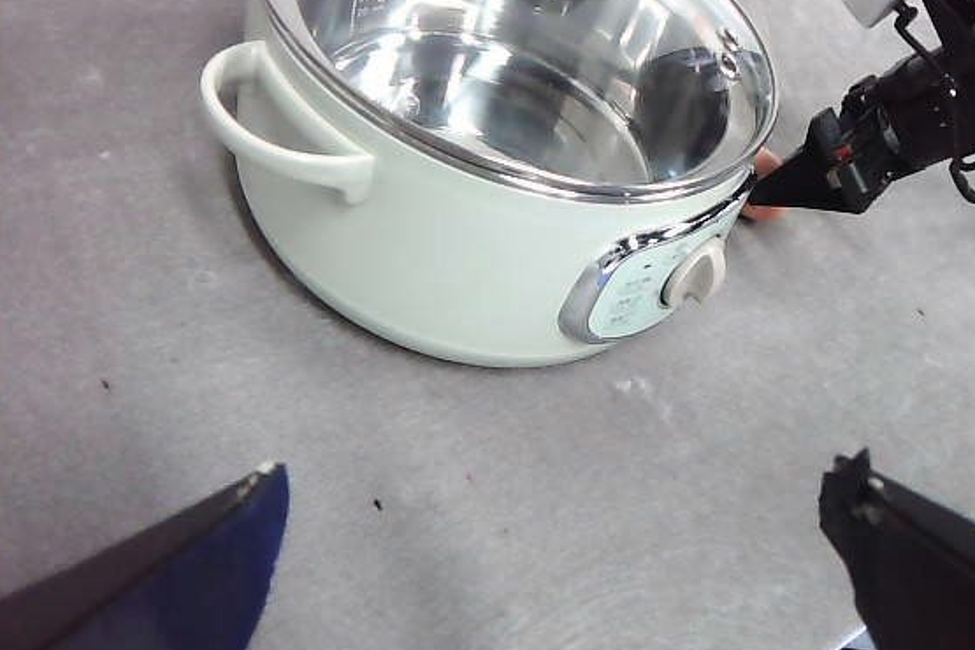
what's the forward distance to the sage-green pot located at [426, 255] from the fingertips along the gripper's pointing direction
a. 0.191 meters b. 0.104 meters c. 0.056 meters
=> a
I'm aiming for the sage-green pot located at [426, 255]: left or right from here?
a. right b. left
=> b
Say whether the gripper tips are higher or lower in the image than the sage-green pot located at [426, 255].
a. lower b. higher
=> a
